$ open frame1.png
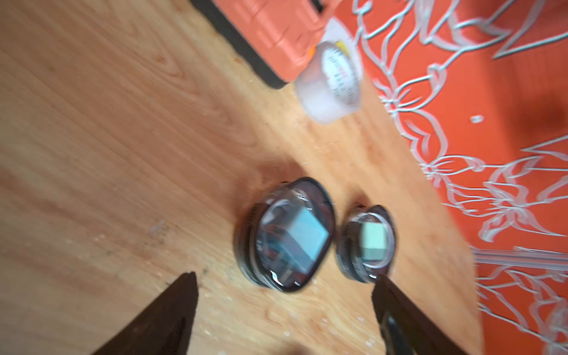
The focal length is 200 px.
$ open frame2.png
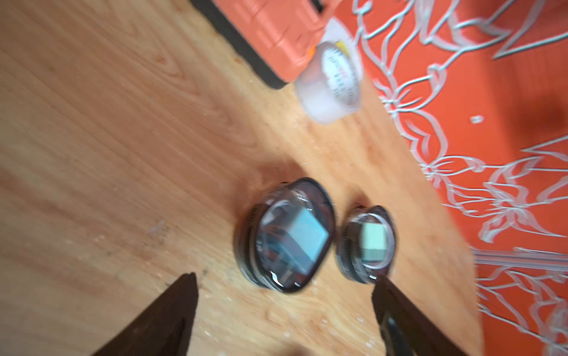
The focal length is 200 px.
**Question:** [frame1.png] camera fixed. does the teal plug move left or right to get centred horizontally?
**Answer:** left

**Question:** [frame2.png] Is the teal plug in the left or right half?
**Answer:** right

